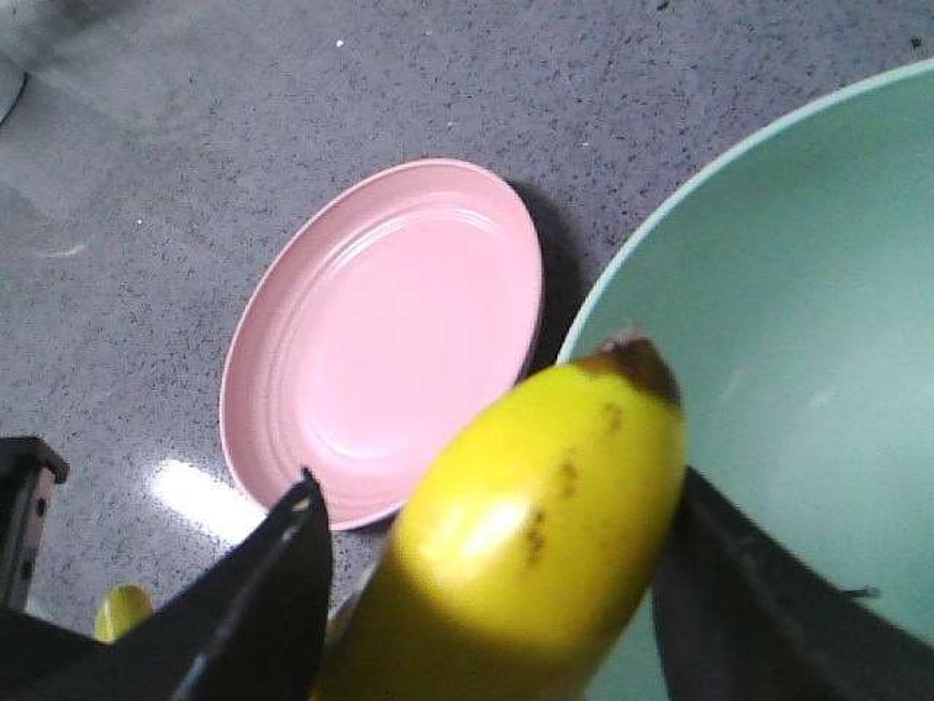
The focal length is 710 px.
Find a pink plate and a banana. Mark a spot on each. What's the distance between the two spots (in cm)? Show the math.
Pink plate: pixel (390, 322), depth ≈ 37.8 cm
Banana: pixel (527, 539), depth ≈ 8.6 cm
Offset in the image plane ≈ 5.9 cm
Depth offset = 37.8 − 8.6 = 29.2 cm
Distance = √(offset in the image plane² + depth offset²) = √(5.9² + 29.2²) = 29.8 cm
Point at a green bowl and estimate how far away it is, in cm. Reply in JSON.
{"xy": [780, 276], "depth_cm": 21.9}
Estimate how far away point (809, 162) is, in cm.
19.7
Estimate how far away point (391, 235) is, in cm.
40.1
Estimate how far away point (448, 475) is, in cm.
9.5
